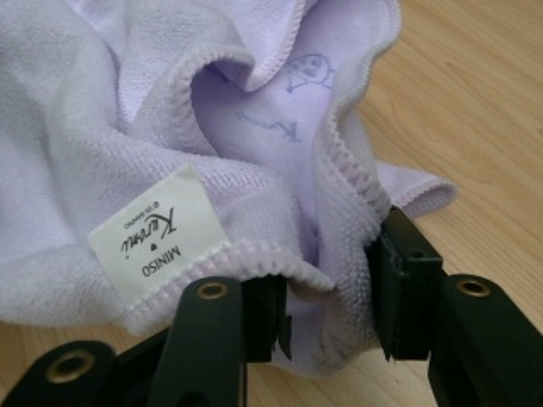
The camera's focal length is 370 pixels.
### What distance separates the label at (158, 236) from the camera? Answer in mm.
The label at (158, 236) sits about 90 mm away.

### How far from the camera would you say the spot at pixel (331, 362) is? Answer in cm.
The depth is 9.5 cm.

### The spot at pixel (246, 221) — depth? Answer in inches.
That's 3.4 in.

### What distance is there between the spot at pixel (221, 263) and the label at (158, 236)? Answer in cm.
2.1 cm

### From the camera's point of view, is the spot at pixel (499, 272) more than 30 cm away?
No

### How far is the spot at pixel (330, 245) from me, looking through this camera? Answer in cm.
That's 8.7 cm.

